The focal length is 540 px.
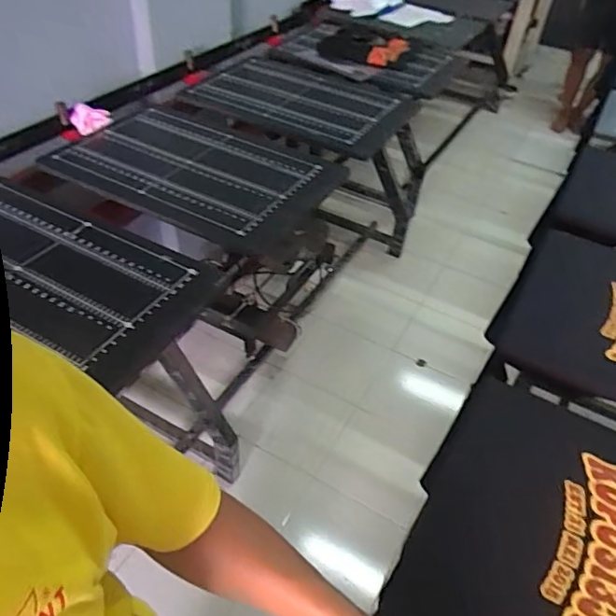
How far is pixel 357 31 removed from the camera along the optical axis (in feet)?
7.459

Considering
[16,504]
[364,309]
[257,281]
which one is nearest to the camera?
[16,504]

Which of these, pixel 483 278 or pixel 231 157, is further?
pixel 483 278

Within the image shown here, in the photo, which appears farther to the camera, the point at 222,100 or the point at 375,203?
the point at 375,203

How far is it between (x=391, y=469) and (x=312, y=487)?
24.3 centimetres

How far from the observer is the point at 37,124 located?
1292 millimetres

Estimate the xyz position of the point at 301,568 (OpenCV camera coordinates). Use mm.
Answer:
(-6, 240, 493)

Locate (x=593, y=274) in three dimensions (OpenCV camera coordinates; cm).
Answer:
(64.7, -7.5, 121.6)

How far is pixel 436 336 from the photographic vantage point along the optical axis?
2.051 metres

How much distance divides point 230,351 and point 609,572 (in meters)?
1.309

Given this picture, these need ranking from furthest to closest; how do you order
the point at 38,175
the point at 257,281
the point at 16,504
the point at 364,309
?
the point at 364,309, the point at 257,281, the point at 38,175, the point at 16,504

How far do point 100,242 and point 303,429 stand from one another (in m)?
0.947

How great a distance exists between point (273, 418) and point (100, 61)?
3.666ft

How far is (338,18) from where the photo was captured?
2.301 metres

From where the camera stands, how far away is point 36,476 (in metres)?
0.251

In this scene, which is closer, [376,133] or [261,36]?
[376,133]

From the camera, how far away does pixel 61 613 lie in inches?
9.89

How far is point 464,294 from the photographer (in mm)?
2315

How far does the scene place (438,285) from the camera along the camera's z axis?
2.372 m

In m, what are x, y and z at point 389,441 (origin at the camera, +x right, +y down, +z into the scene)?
(0.257, 0.418, 1.685)

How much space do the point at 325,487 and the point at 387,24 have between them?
1833 millimetres

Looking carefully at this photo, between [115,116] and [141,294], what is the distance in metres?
0.701

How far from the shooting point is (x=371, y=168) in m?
2.331
